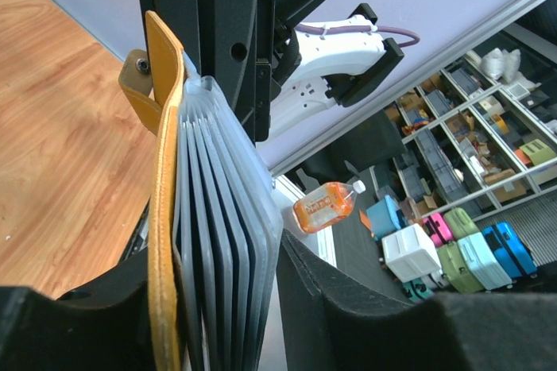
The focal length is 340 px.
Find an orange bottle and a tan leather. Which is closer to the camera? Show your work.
Orange bottle: at (325, 207), depth ≈ 91.0 cm
Tan leather: at (161, 210), depth ≈ 7.6 cm
Depths: 7.6 < 91.0
Answer: tan leather
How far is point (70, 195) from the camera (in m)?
0.505
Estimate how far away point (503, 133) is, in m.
4.328
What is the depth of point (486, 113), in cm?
453.1
